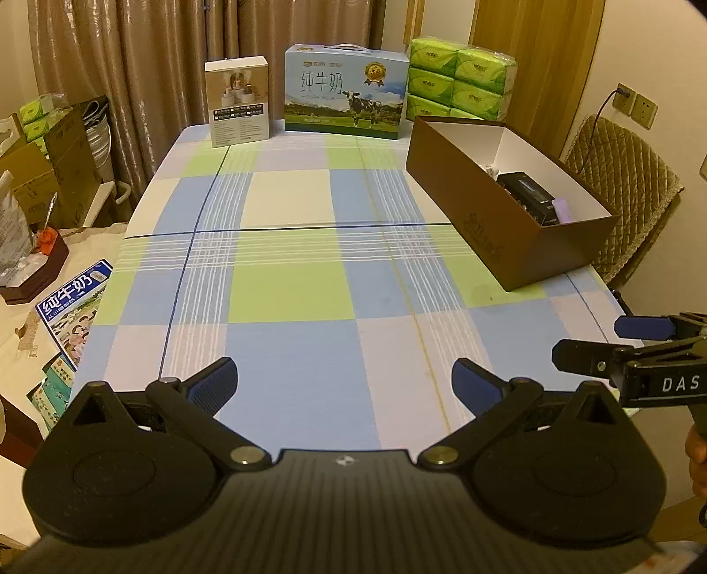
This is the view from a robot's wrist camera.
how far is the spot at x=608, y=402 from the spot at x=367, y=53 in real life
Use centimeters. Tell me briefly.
The Euclidean distance from the spot at x=367, y=53 to the spot at x=608, y=402 measures 75.7 cm.

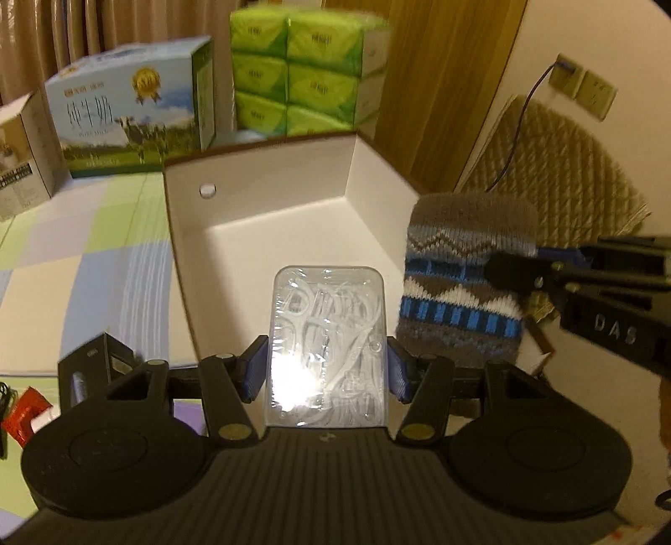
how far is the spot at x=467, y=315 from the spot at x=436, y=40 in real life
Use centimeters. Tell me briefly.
The Euclidean distance from the spot at x=436, y=40 to the spot at x=467, y=315 measures 62.4 cm.

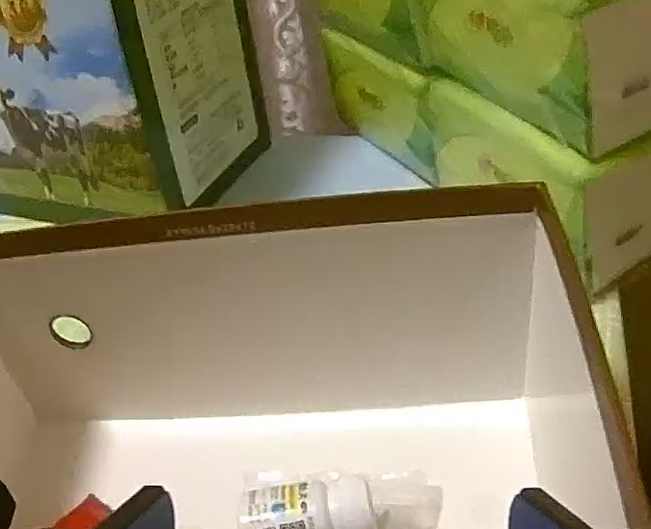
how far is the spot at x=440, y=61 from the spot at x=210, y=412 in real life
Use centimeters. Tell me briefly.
The Euclidean distance from the spot at x=210, y=412 to the spot at x=440, y=61 measures 22.3 cm.

